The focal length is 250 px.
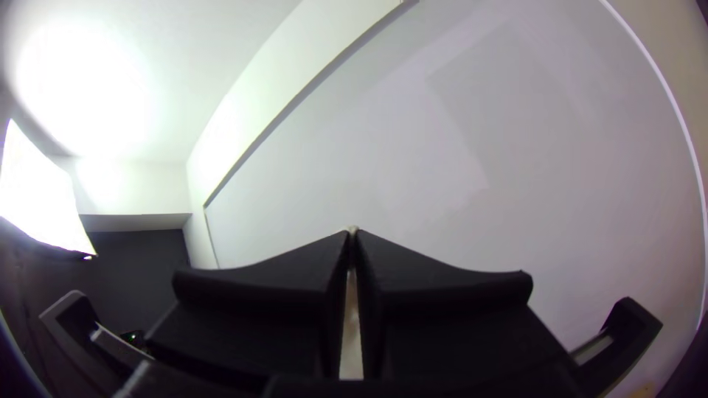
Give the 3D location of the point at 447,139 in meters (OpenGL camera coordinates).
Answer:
(0.206, 0.065, -0.534)

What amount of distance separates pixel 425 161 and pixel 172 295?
1830 mm

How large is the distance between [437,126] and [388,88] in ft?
0.546

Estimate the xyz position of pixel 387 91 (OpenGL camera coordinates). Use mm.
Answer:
(84, 197, -621)

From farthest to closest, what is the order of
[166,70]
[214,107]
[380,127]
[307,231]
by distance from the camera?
1. [214,107]
2. [166,70]
3. [307,231]
4. [380,127]

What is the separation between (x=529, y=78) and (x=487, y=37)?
142mm

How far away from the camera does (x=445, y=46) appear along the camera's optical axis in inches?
21.22

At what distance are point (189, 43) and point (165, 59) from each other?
0.138 meters

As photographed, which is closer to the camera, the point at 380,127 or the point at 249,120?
the point at 380,127

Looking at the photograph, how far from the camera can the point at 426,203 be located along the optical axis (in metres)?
0.551

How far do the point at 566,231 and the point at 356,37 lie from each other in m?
0.740

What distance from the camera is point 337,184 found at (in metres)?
0.689

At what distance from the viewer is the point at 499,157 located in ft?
1.545

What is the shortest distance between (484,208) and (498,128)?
17.4 cm

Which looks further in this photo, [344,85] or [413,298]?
[344,85]

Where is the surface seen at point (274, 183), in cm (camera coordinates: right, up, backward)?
(-27.2, -4.8, -83.4)

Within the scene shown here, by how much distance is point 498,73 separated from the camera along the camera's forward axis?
47.2cm

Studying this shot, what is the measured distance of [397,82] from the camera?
60.6 centimetres

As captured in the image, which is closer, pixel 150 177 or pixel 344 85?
pixel 344 85

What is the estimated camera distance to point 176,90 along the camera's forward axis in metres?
0.963

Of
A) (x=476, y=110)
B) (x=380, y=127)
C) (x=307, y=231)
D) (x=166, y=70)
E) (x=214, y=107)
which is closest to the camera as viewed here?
(x=476, y=110)

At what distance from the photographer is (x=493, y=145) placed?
0.480m

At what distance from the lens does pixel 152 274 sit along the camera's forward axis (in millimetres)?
1230
